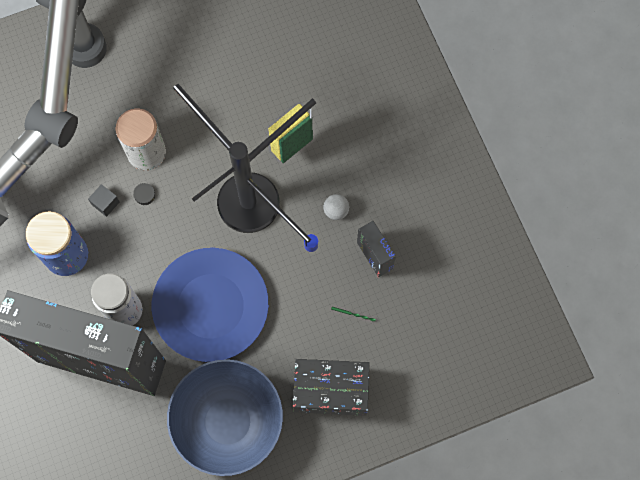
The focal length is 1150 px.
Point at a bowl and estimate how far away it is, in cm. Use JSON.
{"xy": [224, 417], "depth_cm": 182.7}
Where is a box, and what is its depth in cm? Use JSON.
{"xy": [81, 343], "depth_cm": 159.3}
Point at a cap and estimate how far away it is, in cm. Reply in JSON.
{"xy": [144, 194], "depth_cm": 191.9}
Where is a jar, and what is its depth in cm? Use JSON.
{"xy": [116, 299], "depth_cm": 173.7}
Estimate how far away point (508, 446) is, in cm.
257.3
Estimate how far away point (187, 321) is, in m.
1.869
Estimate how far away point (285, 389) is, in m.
1.843
